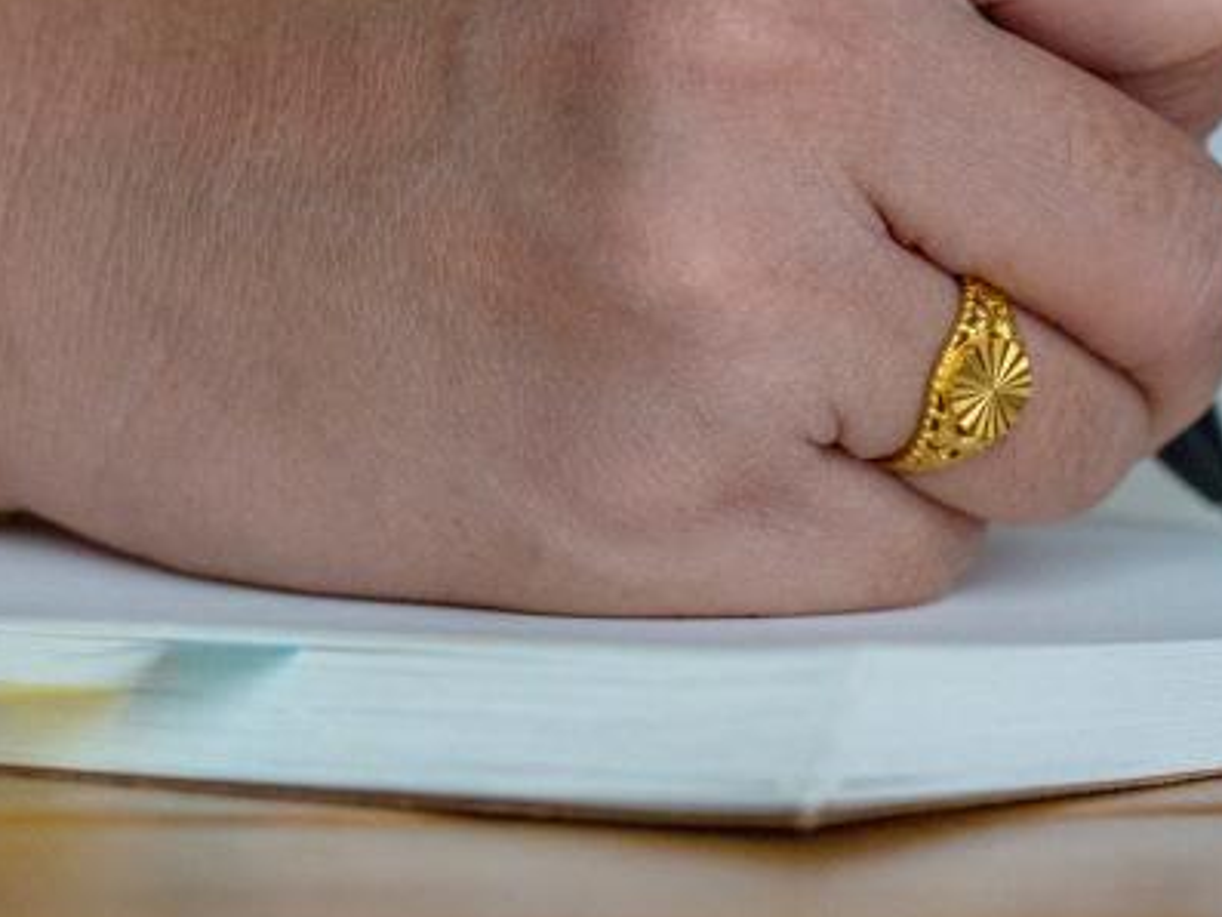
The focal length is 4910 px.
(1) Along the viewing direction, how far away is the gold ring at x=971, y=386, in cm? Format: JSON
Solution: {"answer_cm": 47.0}
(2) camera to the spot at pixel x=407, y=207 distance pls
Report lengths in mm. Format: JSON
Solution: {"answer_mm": 470}
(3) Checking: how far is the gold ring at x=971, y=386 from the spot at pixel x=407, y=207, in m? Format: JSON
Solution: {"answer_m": 0.057}
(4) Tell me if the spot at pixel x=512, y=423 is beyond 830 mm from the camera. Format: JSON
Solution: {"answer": false}
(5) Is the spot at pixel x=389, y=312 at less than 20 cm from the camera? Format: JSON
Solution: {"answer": false}
